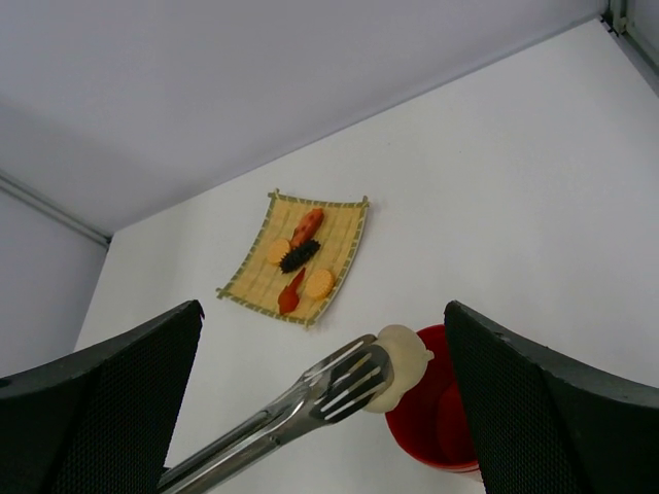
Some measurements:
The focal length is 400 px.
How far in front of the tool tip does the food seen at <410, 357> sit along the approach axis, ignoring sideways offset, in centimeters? 2.8 cm
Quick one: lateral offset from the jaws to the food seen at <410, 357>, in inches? 2.1 in to the right
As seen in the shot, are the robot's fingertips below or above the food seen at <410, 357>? above
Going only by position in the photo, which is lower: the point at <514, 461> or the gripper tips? the point at <514, 461>
